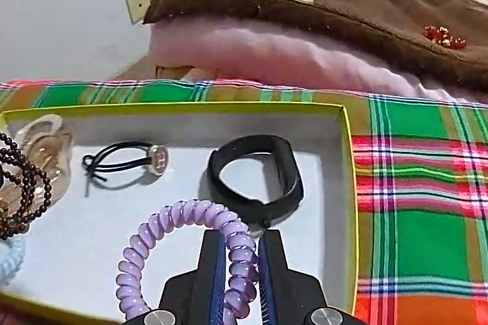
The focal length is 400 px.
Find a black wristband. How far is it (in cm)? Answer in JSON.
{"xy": [256, 212], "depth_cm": 21.0}
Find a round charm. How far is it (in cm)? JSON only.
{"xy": [156, 154], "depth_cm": 25.1}
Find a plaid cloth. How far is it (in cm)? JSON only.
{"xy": [481, 241], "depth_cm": 18.7}
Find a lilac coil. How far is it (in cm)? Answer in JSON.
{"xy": [188, 212], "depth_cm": 13.6}
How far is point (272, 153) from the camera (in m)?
0.246
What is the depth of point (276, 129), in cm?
25.7
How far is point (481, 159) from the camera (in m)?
0.229
